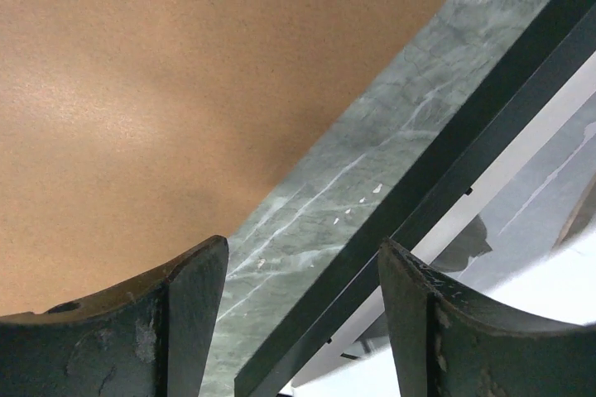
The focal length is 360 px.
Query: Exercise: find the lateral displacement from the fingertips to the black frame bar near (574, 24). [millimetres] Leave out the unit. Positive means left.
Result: -117
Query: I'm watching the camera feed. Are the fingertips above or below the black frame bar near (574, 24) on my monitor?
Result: below
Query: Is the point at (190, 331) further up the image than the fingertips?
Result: no
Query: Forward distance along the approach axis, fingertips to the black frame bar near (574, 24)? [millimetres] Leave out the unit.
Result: 77
